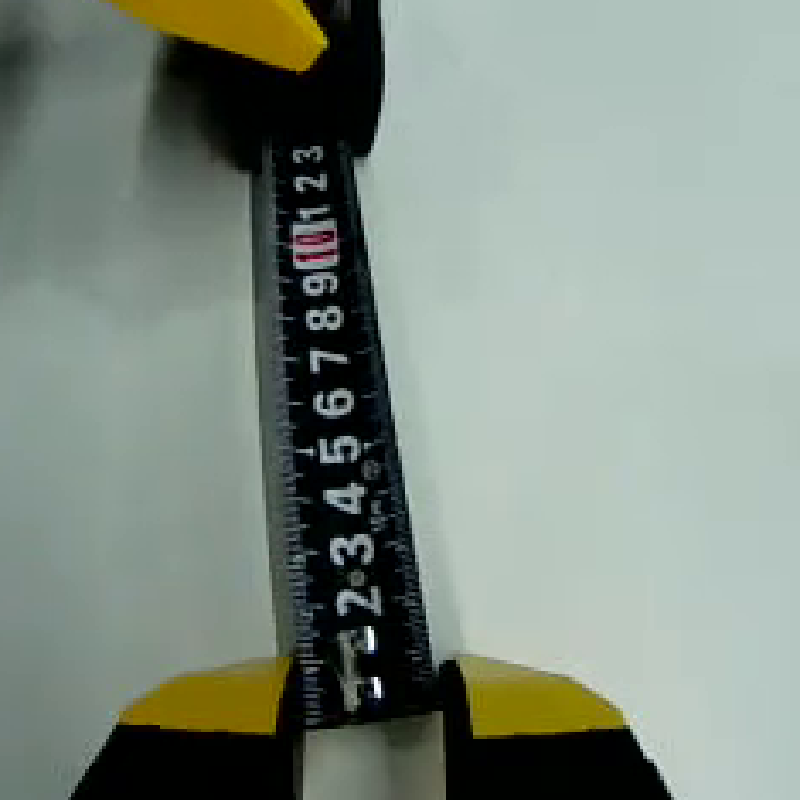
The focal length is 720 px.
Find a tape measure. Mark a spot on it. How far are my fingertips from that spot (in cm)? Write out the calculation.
Where the fingertips would meet: at (372, 650), depth ≈ 12.5 cm
Tape measure: at (342, 539), depth ≈ 12.4 cm
Forward = object depth - fingertip depth = 12.4 - 12.5 = -0.1 cm
Right of the fingertips ≈ -0.6 cm
Down from the fingertips ≈ -2.3 cm
Distance = √(forward² + right² + down²) = √((-0.1)² + (-0.6)² + (-2.3)²) = 2.4 cm
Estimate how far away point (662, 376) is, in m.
0.157
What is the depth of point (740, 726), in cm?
11.4
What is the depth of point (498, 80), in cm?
21.3
